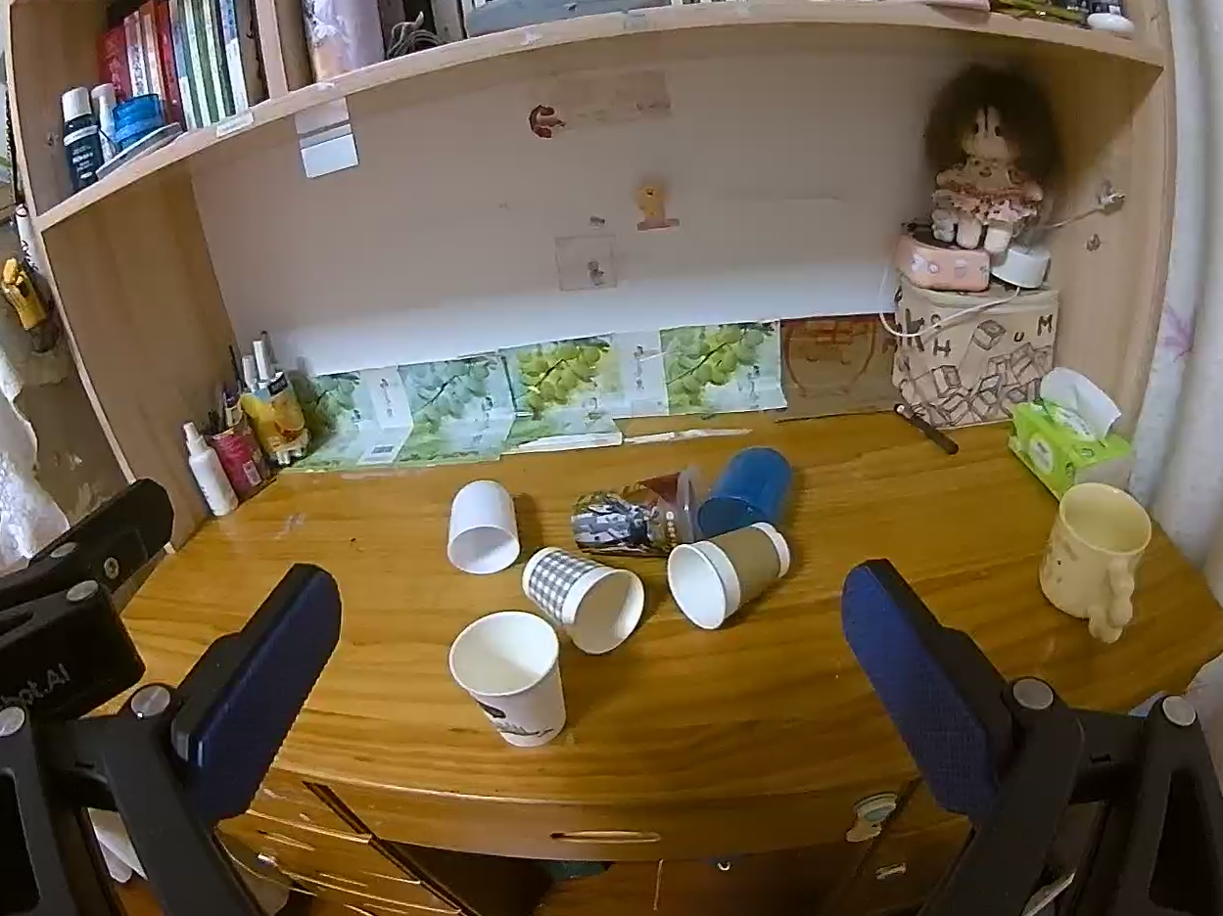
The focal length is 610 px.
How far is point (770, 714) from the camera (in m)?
0.372
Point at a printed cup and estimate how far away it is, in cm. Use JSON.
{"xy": [597, 604], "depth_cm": 44.6}
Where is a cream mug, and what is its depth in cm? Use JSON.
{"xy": [1099, 515], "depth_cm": 37.4}
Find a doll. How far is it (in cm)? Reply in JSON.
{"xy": [989, 126], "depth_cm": 52.2}
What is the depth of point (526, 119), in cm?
66.1
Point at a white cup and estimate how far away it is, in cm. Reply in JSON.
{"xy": [505, 657], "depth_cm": 37.7}
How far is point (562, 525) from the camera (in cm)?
61.2
